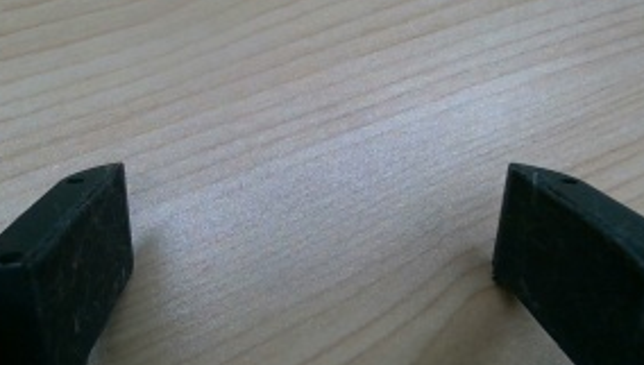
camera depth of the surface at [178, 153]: 115 millimeters
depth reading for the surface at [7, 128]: 113 millimeters
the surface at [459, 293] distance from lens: 108 millimeters
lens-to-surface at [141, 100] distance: 121 millimeters
